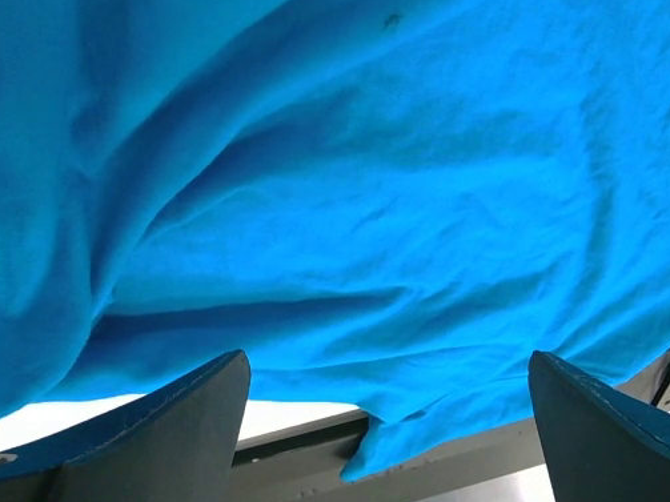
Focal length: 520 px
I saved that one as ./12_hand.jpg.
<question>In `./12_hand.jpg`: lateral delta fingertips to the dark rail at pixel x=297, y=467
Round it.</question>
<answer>Left: 6cm.</answer>
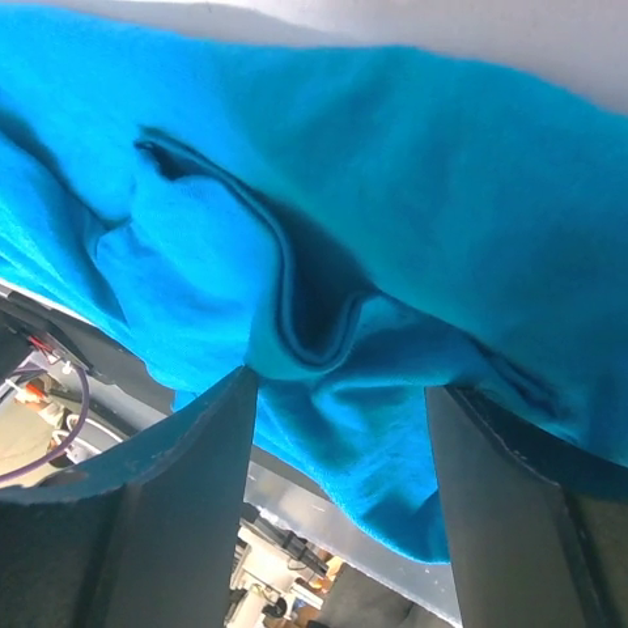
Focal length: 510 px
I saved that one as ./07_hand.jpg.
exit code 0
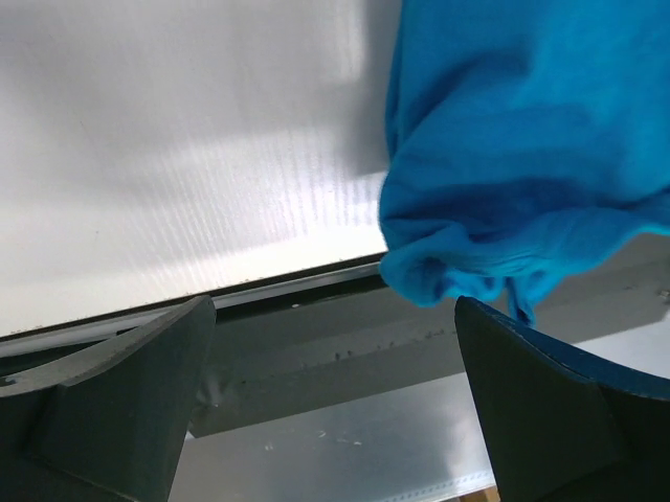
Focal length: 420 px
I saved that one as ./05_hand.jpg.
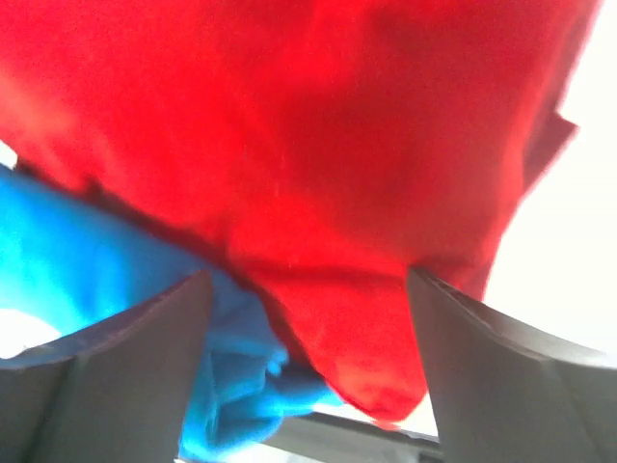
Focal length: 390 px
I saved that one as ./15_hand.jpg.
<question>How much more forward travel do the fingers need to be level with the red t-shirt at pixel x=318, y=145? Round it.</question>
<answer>About 2cm.</answer>
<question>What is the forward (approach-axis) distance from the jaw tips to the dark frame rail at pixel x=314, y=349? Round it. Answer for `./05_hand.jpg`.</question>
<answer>About 4cm.</answer>
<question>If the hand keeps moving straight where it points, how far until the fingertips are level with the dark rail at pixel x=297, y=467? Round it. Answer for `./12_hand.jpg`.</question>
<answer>About 5cm.</answer>
